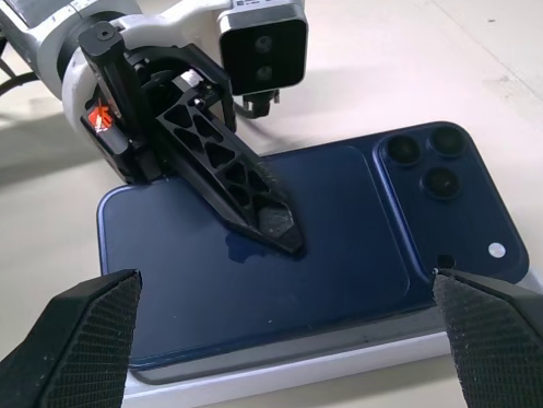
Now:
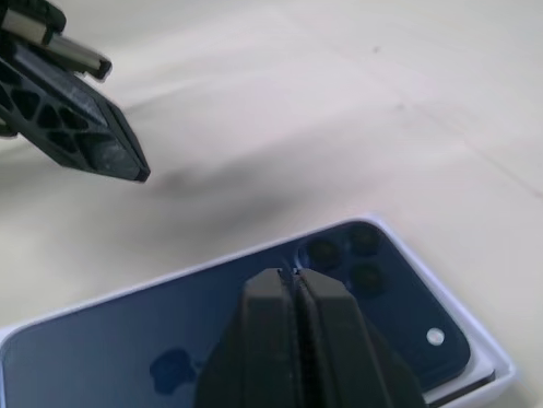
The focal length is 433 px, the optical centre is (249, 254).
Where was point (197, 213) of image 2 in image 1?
[280, 150]
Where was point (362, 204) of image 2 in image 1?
hidden
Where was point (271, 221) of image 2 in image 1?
hidden
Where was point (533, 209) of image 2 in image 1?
out of view
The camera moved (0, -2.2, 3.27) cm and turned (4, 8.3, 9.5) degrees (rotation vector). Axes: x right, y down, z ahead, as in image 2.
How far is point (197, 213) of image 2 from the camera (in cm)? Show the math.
Match in image 1: (280, 150)
Lens distortion: small
With the camera's turn undone = (280, 150) rotated by (-4, -8.3, -9.5) degrees = (203, 183)
Parallax in y = 183 - 213 = -30 px
Pixels from centre = 183 - 254 = -71 px
Depth = (focal length × move down - pixels from centre × move ahead) / parallax = (433 × (-2.2) - (-71) × 3.27) / (-30) = (-952.6 - (-232.17)) / (-30) = -720.43 / (-30) = 24.0 cm
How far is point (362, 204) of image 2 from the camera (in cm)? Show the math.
Match in image 1: hidden, so can't triangulate
Depth by eye ≈ 24.0 cm
